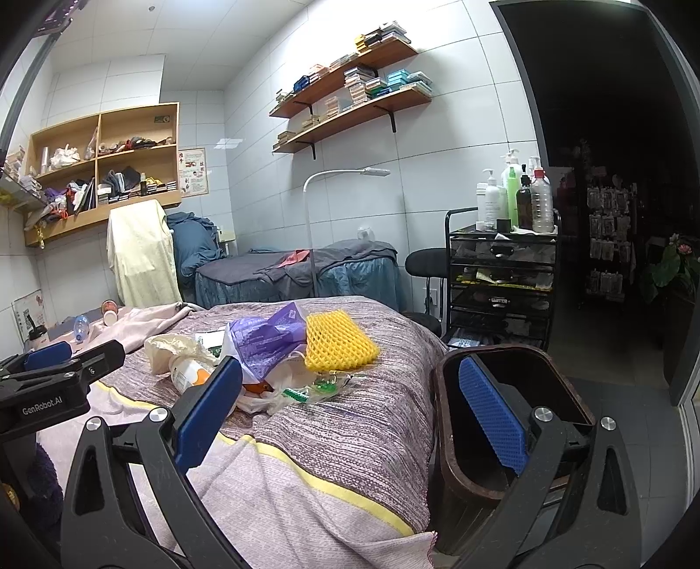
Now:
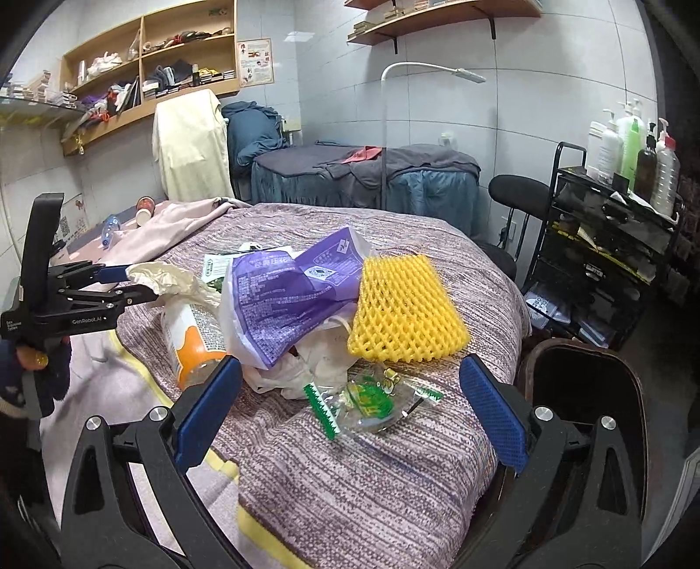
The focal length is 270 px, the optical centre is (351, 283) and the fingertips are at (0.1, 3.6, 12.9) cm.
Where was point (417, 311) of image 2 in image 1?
[342, 339]
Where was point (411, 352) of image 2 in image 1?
[342, 361]
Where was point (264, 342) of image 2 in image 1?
[255, 367]
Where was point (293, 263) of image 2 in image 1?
[266, 321]
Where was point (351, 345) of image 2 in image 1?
[307, 363]
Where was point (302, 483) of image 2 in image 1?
[293, 430]
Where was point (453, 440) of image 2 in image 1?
[379, 398]
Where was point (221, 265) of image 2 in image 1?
[209, 340]
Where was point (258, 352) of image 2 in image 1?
[252, 373]
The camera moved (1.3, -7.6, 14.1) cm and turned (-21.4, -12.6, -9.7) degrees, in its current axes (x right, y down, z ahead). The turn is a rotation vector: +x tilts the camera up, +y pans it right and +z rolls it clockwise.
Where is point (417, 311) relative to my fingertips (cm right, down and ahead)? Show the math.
Match in image 1: (342, 339)
Lens distortion: small
With the camera's turn undone = (342, 339) rotated by (21.4, 12.6, 9.7) degrees = (401, 240)
Disparity in y = 240 - 311 = -71 px
Pixels from centre = 240 - 283 = -43 px
Depth = (focal length * move down - pixels from centre * move ahead) / disparity = (270 * (-7.6) - (-43) * 14.1) / (-71) = (-2052 - (-606.3)) / (-71) = -1445.7 / (-71) = 20.4 cm
Right of the camera ~ 5.1 cm
Down from the camera ~ 2.2 cm
Offset = (right, down, depth) - fingertips = (5.1, 2.2, 20.4) - (0.1, 3.6, 12.9) = (5.0, -1.4, 7.5) cm
Between the fingers? no
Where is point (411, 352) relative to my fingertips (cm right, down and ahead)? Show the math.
Match in image 1: (342, 361)
Lens distortion: small
With the camera's turn undone = (342, 361) rotated by (21.4, 12.6, 9.7) degrees = (397, 261)
Disparity in y = 261 - 352 = -91 px
Pixels from centre = 261 - 283 = -22 px
Depth = (focal length * move down - pixels from centre * move ahead) / disparity = (270 * (-7.6) - (-22) * 14.1) / (-91) = (-2052 - (-310.2)) / (-91) = -1741.8 / (-91) = 19.1 cm
Right of the camera ~ 4.4 cm
Down from the camera ~ 5.1 cm
Offset = (right, down, depth) - fingertips = (4.4, 5.1, 19.1) - (0.1, 3.6, 12.9) = (4.3, 1.5, 6.2) cm
Between the fingers? no
